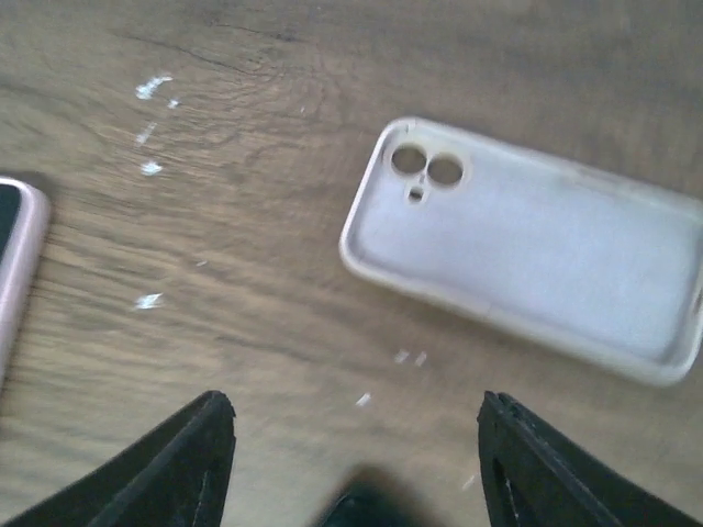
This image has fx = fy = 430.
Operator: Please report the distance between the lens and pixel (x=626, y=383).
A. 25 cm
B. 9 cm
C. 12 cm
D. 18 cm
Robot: D
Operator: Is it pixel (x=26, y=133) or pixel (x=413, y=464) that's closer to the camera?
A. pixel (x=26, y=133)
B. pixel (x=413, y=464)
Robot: B
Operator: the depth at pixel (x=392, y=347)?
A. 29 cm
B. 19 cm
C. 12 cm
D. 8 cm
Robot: B
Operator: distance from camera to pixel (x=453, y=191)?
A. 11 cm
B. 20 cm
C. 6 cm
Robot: B
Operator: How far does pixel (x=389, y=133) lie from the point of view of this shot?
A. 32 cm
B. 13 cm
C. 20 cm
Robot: C
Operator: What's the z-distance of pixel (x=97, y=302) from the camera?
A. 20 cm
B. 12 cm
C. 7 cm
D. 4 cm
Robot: A
